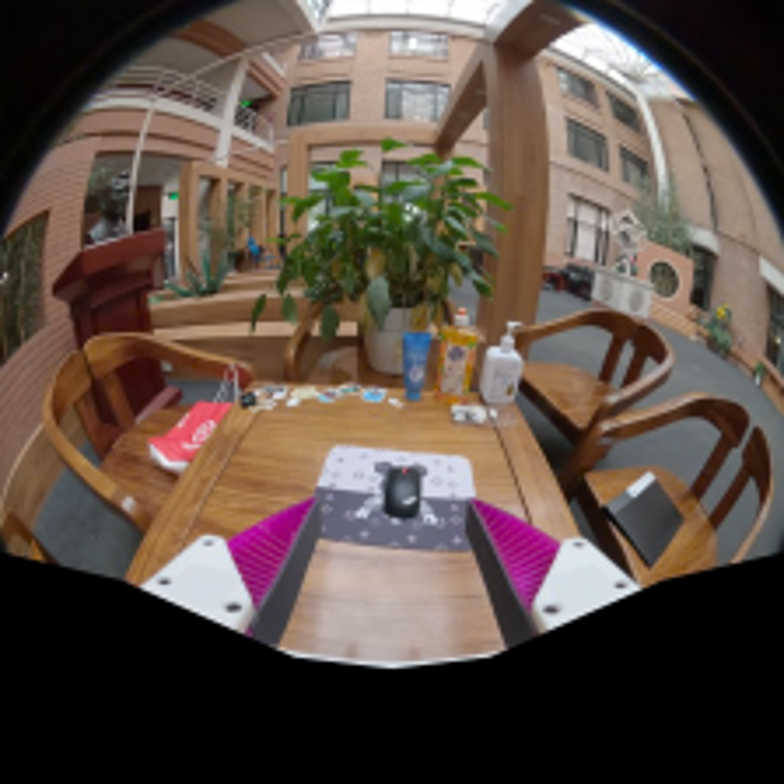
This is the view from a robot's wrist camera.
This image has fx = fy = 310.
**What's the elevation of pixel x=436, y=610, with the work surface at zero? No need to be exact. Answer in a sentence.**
Relative to the work surface, the height of pixel x=436, y=610 is 0 in.

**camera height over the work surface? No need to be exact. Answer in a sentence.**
The camera is 15 in above the work surface.

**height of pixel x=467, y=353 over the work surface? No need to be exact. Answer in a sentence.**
Relative to the work surface, the height of pixel x=467, y=353 is 5 in.

